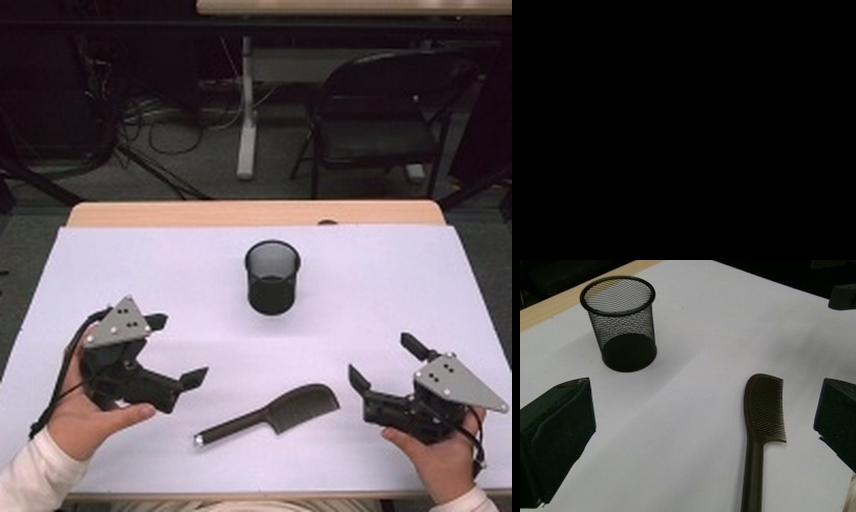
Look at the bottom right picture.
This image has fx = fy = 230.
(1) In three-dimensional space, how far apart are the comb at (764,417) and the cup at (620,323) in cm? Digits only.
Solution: 20.6
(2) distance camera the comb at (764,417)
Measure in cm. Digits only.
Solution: 28.0
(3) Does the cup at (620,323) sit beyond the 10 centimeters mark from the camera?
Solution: Yes
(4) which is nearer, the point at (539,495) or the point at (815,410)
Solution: point at (539,495)
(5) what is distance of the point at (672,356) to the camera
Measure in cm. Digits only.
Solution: 35.1
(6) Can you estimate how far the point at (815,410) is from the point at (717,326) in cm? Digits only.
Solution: 20.8
